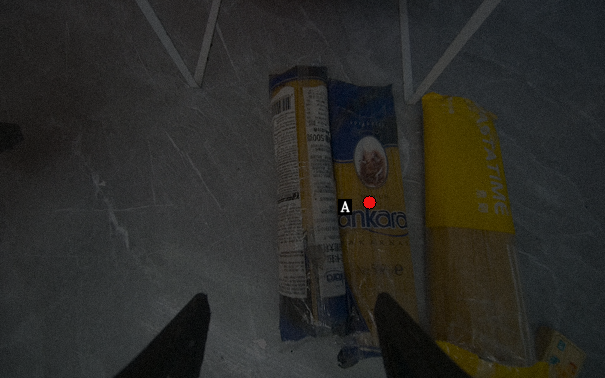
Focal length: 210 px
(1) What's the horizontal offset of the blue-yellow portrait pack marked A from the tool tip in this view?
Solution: 7.7 centimetres to the right
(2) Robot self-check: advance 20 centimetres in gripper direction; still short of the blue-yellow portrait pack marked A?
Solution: no
